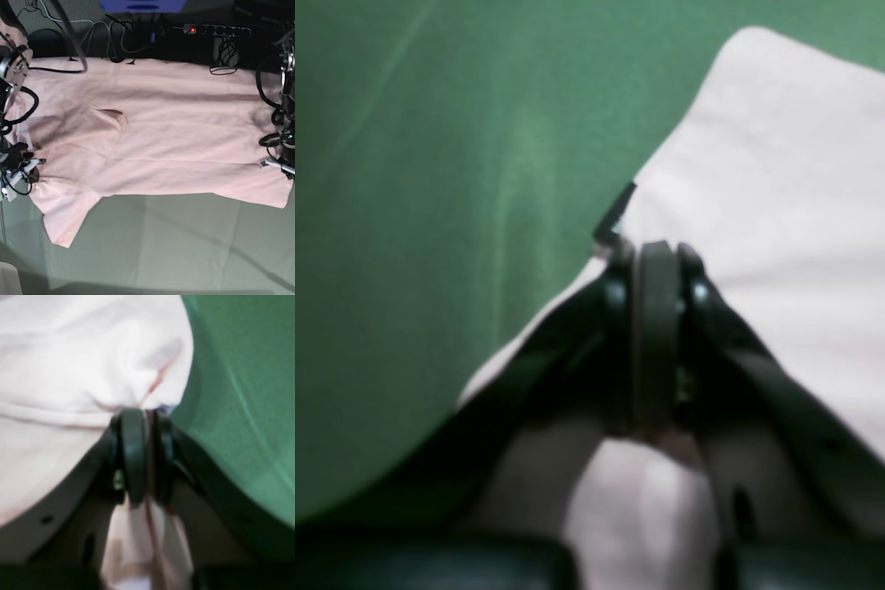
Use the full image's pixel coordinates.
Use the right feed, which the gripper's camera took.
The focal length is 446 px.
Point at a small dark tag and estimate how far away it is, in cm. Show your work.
Pixel: (613, 214)
Opposite edges: (601, 247), (619, 193)
Span in the image = sqrt((619 - 601)^2 + (247 - 193)^2) = 57 px
Real span ≈ 1.6 cm
Distance from the camera = focal length * real span / span in the image = 446 * 1.6 / 57 = 12.5 cm
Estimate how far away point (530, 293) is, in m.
0.115
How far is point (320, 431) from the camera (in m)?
0.110
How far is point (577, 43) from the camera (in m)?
0.143
